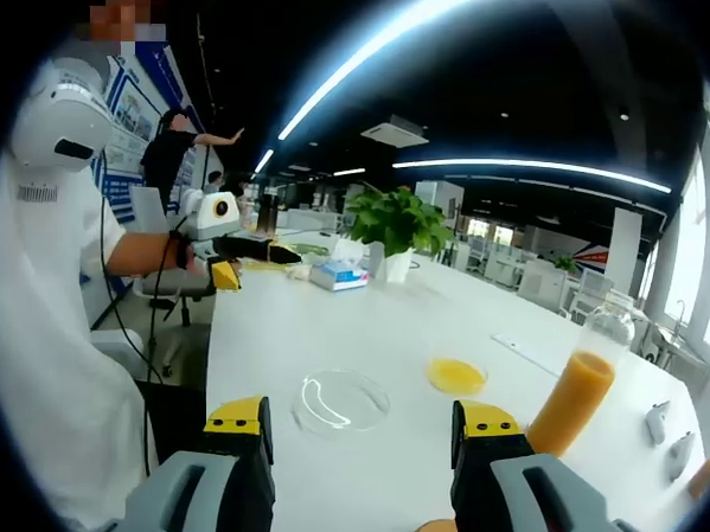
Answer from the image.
Taking depth into account, the tissue box located at column 340, row 273 and the Petri dish located at column 456, row 376 are 1.3ft apart.
The Petri dish located at column 456, row 376 lies at roughly 1.1ft from the camera.
The spot at pixel column 321, row 123 and the potted plant located at column 394, row 225 are 14.6ft apart.
Along the viewing axis, the spot at pixel column 251, row 160 lies beyond the potted plant located at column 394, row 225 by 15.8ft.
The camera sees the tissue box located at column 340, row 273 at a depth of 2.1ft.
Measured in 3D, the distance from the spot at pixel column 468, row 252 to the spot at pixel column 472, row 267 is 1.2ft.
